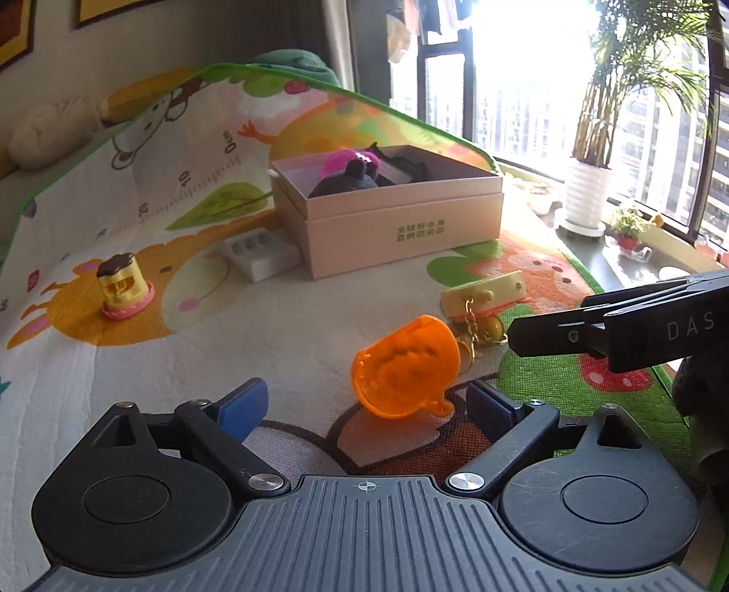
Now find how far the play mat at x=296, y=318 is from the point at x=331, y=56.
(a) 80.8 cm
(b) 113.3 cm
(a)
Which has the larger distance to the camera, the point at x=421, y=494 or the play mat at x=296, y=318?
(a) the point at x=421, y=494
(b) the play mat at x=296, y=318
(b)
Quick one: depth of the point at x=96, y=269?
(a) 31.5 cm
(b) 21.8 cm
(a)
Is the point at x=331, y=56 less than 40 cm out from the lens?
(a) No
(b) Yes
(a)
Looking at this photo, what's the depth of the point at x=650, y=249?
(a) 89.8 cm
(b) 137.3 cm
(b)
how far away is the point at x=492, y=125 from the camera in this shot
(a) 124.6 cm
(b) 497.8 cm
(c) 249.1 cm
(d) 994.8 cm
(c)
